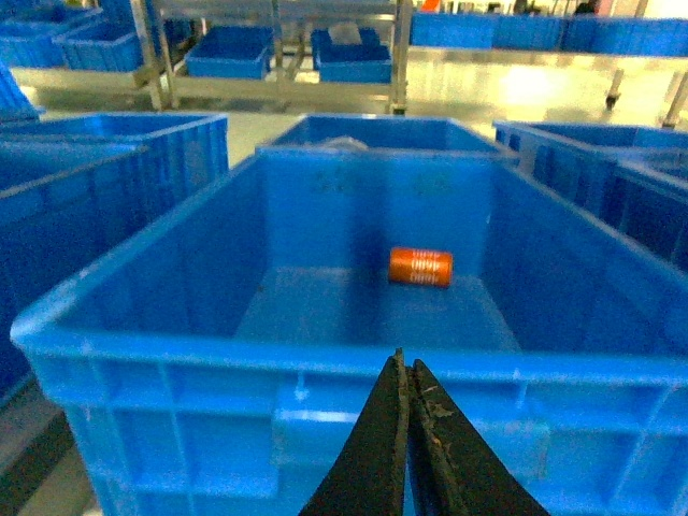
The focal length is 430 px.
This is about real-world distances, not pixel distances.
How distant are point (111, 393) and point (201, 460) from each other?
0.158 ft

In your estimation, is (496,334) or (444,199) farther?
(444,199)

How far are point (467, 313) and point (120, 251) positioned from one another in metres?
0.38

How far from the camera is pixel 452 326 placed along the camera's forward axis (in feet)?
1.59

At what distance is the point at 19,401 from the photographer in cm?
32.7

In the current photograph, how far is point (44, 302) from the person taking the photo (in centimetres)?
18.7

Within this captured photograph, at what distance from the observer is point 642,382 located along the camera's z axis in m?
0.15

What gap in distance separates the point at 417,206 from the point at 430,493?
19.59 inches

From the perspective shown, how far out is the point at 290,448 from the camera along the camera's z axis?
0.534 feet

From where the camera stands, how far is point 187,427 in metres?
0.18

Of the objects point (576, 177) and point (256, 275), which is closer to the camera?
point (256, 275)

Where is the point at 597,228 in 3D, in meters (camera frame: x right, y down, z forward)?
(0.177, -0.028, 0.310)

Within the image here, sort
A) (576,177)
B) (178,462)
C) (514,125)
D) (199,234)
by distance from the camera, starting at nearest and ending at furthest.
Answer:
1. (178,462)
2. (199,234)
3. (576,177)
4. (514,125)

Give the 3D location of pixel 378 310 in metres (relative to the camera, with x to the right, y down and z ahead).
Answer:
(0.032, 0.050, 0.511)

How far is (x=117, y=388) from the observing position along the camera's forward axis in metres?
0.17

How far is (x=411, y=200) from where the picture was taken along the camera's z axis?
0.55 m

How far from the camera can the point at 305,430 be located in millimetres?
159

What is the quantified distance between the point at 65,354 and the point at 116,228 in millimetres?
396

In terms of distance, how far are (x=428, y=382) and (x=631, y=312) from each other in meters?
0.23

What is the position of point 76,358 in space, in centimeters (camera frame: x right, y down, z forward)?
(-10.6, 3.5, 16.6)

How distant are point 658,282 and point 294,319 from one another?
0.35 m

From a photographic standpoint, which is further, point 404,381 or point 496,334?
point 496,334

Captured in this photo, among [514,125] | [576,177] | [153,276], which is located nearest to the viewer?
[153,276]
